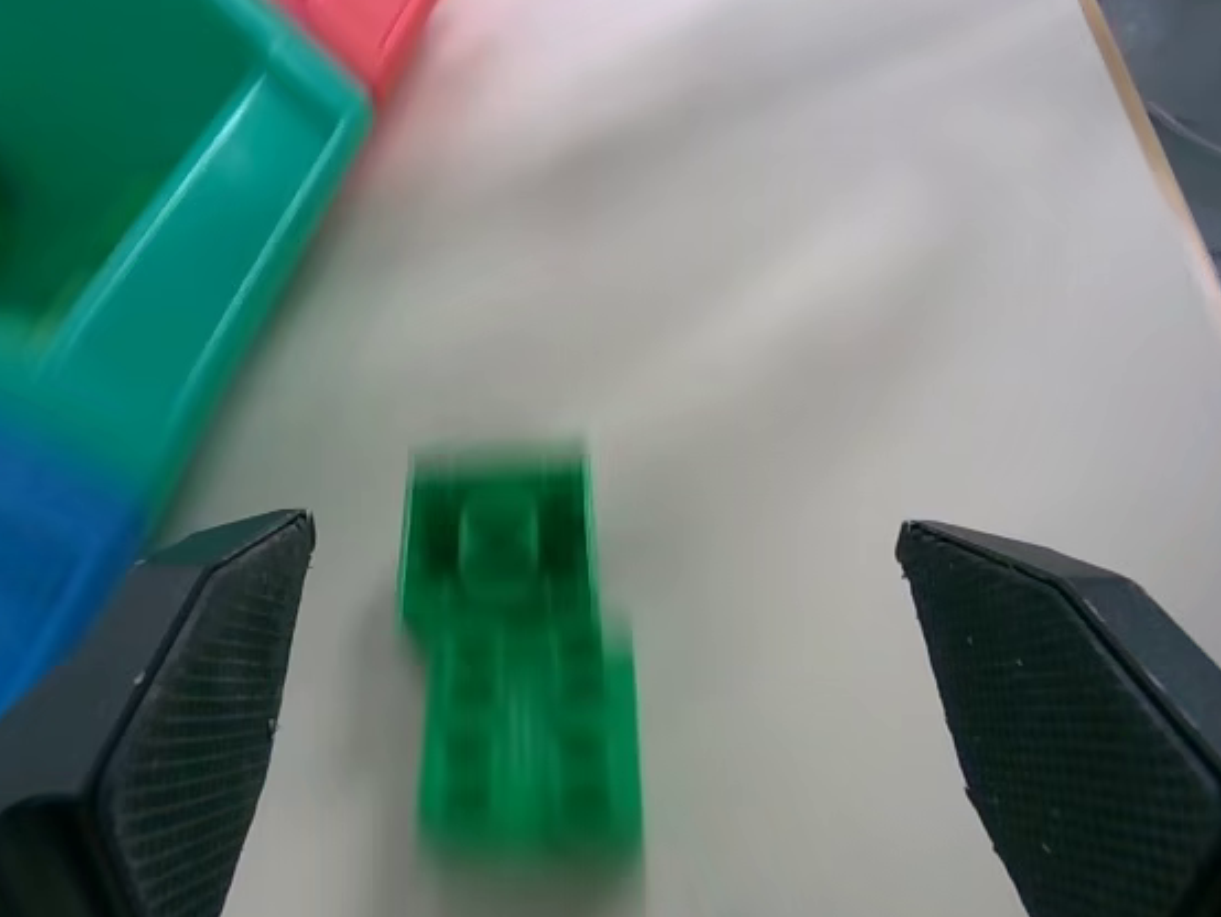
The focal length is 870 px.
The span of the block at <516, 666> along its longest direction is 7.2 centimetres.
The real width of the block at <516, 666> is roughly 3.4 centimetres.
